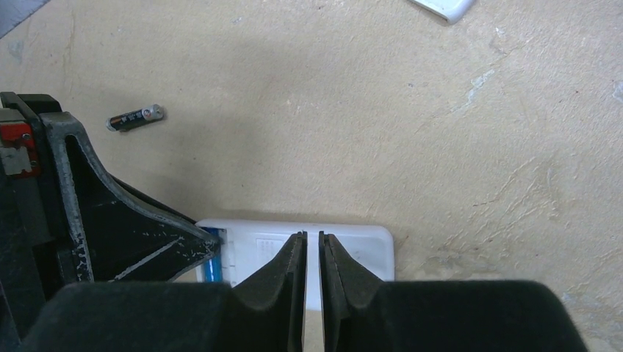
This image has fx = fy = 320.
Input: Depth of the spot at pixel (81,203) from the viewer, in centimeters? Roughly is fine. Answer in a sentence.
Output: Along the camera's viewing axis, the spot at pixel (81,203) is 13 cm out.
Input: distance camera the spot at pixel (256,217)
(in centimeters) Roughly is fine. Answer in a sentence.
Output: The camera's distance to the spot at pixel (256,217) comes out to 22 cm.
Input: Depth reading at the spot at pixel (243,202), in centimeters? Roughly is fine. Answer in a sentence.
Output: From the lens, the spot at pixel (243,202) is about 22 cm away.
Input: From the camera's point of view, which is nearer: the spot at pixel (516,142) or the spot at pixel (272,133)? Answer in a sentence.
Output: Weighing the spot at pixel (516,142) against the spot at pixel (272,133) for camera distance, the nearer is the spot at pixel (516,142).
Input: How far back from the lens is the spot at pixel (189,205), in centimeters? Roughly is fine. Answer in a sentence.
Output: From where the picture was taken, the spot at pixel (189,205) is about 23 cm away.
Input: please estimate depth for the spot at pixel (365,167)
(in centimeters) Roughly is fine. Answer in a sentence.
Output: The distance between the lens and the spot at pixel (365,167) is 20 cm.
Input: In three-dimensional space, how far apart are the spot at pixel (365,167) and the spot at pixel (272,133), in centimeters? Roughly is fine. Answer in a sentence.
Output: The distance of the spot at pixel (365,167) from the spot at pixel (272,133) is about 6 cm.
